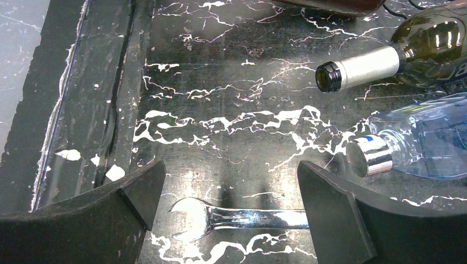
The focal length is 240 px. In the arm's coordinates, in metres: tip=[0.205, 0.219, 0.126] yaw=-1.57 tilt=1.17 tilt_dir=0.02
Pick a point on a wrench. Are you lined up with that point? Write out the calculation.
Wrench: at (213, 217)
Where the gripper would land if lowered straight down: (235, 182)
Error right in the picture ≈ -0.024 m
Error up in the picture ≈ -0.036 m
Picture right, in the arm's axes = (cos(yaw), sin(yaw)) = (cos(-1.57), sin(-1.57)) = (0.001, -1.000)
Picture up, in the arm's axes = (-sin(yaw), cos(yaw)) = (1.000, 0.001)
Move = error right * picture right + error up * picture up = -0.024 * (0.001, -1.000) + (-0.036) * (1.000, 0.001) = (-0.036, 0.024) m
Goal = tip + move = (0.205, 0.219) + (-0.036, 0.024) = (0.169, 0.243) m
Distance to move = sqrt((-0.036)^2 + 0.024^2) = 0.043 m
Lined up (within 0.02 m)? 0.043 >= 0.02, so no
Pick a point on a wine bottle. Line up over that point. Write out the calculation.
Wine bottle: at (351, 10)
Where the gripper would land if lowered straight down: (235, 182)
Error right in the picture ≈ 0.132 m
Error up in the picture ≈ 0.182 m
Picture right, in the arm's axes = (cos(yaw), sin(yaw)) = (cos(-1.57), sin(-1.57)) = (0.001, -1.000)
Picture up, in the arm's axes = (-sin(yaw), cos(yaw)) = (1.000, 0.001)
Move = error right * picture right + error up * picture up = 0.132 * (0.001, -1.000) + 0.182 * (1.000, 0.001) = (0.182, -0.132) m
Goal = tip + move = (0.205, 0.219) + (0.182, -0.132) = (0.387, 0.087) m
Distance to move = sqrt(0.182^2 + (-0.132)^2) = 0.225 m
Lined up to begin with (within 0.02 m)? 0.225 >= 0.02, so no
